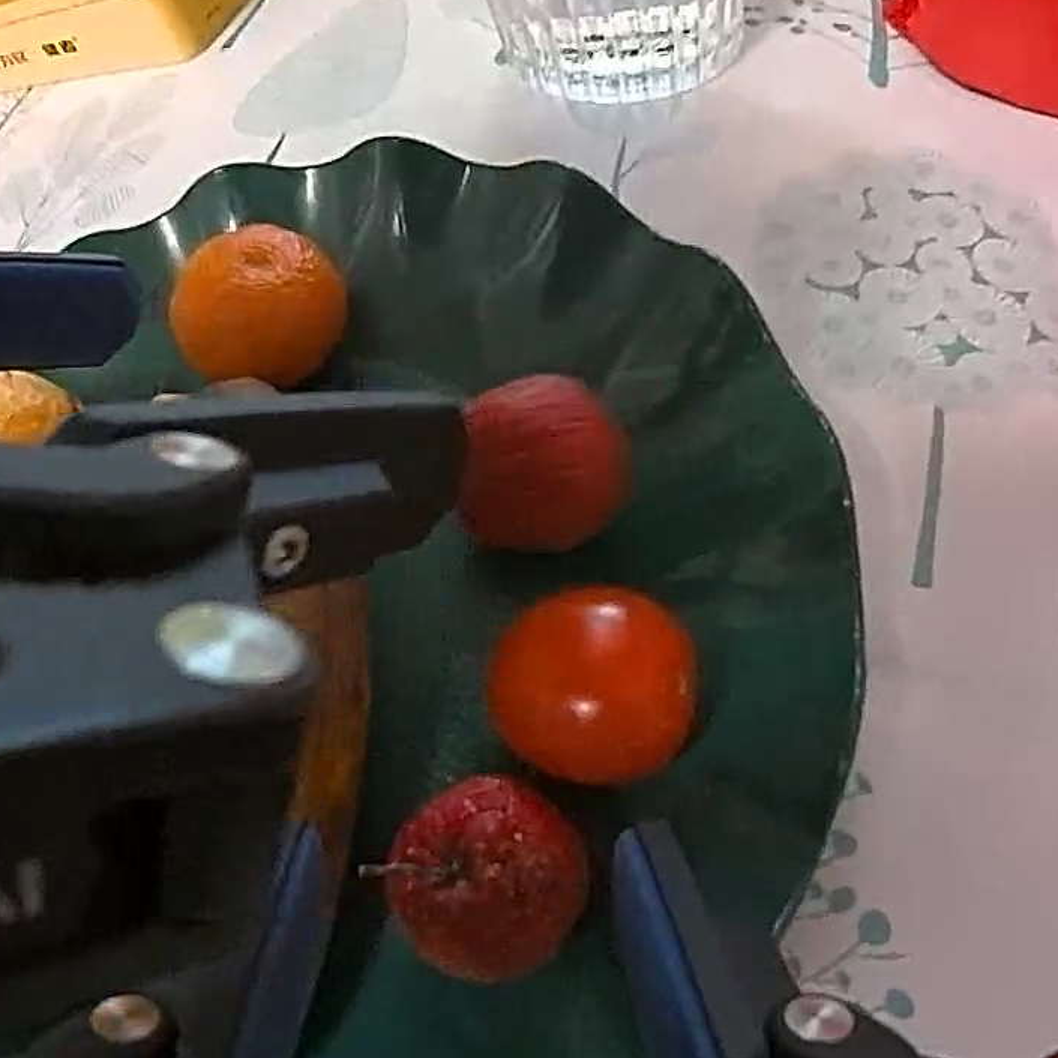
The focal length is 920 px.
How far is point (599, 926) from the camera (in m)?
0.148
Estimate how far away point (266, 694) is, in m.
0.046
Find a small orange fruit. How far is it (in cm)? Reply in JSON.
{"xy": [258, 300], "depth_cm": 18.8}
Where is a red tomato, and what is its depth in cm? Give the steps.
Position in the image: (593, 680)
Endpoints: (485, 685), (697, 685)
Size in the image = 697 − 485 = 212 px
Real size ≈ 3.5 cm
Distance = focal length × real size ÷ size in the image = 920 × 3.5 ÷ 212 = 15.2 cm
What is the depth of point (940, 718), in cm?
15.6
